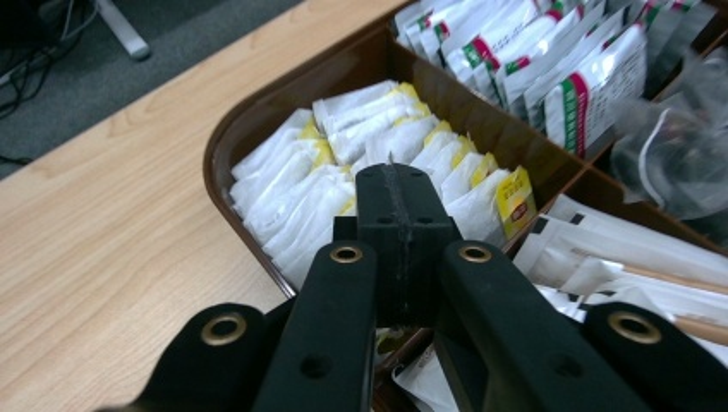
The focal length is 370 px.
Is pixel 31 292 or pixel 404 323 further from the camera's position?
pixel 31 292

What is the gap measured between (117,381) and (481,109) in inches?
8.66

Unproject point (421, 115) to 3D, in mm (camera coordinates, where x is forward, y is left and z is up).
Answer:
(209, -32, 51)

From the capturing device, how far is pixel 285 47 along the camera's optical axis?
0.294 m

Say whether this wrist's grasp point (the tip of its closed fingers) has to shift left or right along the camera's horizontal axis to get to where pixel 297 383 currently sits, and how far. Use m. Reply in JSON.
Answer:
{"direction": "left", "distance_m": 0.019}

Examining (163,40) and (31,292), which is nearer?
(31,292)

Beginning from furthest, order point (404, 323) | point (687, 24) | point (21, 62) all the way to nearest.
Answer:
point (21, 62) → point (687, 24) → point (404, 323)

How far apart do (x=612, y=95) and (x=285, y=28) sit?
0.797 ft

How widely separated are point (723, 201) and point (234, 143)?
0.196 m

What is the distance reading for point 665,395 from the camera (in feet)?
0.158

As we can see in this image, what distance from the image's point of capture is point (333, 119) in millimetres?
203

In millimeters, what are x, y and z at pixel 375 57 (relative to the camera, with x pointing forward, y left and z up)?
(209, -6, 84)

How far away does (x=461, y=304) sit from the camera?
71 mm

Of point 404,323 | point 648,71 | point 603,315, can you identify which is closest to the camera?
point 603,315

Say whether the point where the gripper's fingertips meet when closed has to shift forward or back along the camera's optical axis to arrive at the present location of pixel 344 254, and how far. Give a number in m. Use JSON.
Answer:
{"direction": "back", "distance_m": 0.031}

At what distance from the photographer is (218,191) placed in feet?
0.511

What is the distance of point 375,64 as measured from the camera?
212mm

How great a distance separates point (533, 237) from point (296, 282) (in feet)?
0.330

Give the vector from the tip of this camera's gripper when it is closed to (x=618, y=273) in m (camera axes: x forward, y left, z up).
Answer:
(0.020, -0.080, -0.022)

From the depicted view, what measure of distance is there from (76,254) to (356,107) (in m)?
0.182

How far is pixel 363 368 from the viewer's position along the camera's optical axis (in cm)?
5.1

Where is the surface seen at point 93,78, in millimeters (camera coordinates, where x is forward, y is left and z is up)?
(1379, 1010, 479)

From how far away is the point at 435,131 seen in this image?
19.9 cm

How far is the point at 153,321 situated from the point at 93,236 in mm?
73

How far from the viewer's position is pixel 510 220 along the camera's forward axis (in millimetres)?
175

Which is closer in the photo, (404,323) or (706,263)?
(404,323)

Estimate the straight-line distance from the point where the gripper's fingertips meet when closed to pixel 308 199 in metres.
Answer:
0.076
